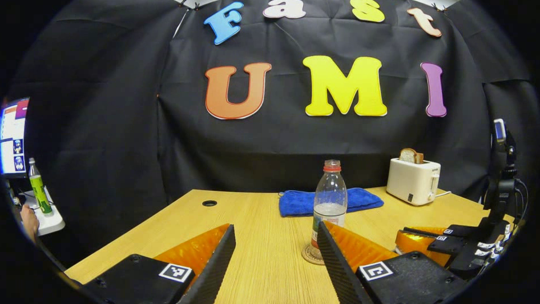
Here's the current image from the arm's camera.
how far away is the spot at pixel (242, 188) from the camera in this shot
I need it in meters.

That's 0.721 m.

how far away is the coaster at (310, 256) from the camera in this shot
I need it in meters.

That's 0.289 m.

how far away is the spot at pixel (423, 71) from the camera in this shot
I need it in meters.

That's 0.548 m.

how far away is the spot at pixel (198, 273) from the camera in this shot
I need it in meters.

That's 0.073 m.

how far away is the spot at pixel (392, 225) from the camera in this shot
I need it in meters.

That's 0.361 m.

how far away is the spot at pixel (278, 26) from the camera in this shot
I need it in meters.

That's 0.650 m.

